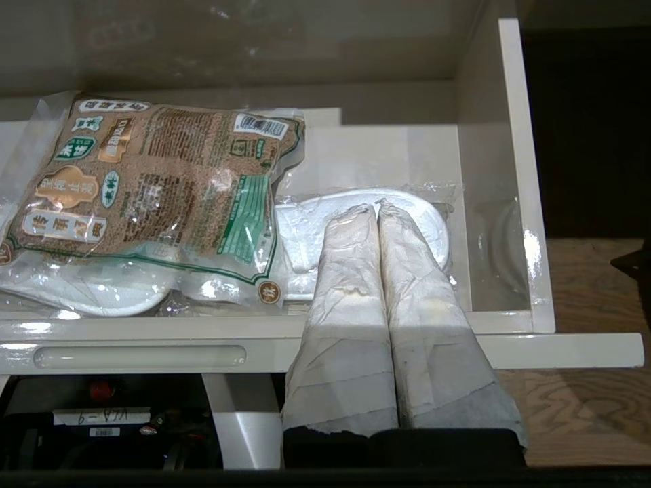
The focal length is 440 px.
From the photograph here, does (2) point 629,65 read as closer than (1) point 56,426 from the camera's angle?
No

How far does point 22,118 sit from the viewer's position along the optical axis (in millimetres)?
521

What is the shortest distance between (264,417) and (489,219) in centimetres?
38.7

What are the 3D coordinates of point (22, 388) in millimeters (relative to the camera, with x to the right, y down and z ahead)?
(-410, 195, 600)

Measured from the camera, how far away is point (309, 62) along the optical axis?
462 millimetres

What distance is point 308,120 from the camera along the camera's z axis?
501 millimetres

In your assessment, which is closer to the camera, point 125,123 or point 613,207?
point 125,123

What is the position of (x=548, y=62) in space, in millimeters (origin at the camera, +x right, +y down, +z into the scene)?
(491, -400, 948)

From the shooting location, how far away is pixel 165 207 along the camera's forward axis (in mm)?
425

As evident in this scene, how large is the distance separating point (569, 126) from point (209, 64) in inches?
30.43

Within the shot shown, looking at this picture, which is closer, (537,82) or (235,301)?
(235,301)

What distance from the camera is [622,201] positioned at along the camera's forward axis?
85.8 centimetres

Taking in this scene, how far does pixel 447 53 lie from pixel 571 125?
0.607 metres

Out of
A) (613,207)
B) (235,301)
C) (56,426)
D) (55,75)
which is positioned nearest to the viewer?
(235,301)

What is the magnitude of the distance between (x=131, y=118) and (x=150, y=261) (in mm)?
157

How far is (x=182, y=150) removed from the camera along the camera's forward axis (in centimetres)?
44.1

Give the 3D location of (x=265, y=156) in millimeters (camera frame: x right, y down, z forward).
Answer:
(-59, -86, 437)

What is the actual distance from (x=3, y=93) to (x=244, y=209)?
34.6 cm

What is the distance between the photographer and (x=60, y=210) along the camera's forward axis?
1.406 feet

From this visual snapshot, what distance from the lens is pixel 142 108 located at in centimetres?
46.9

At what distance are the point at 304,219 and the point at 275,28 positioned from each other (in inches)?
7.07

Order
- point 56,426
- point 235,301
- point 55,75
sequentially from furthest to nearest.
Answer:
point 56,426, point 55,75, point 235,301

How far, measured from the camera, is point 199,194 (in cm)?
43.2
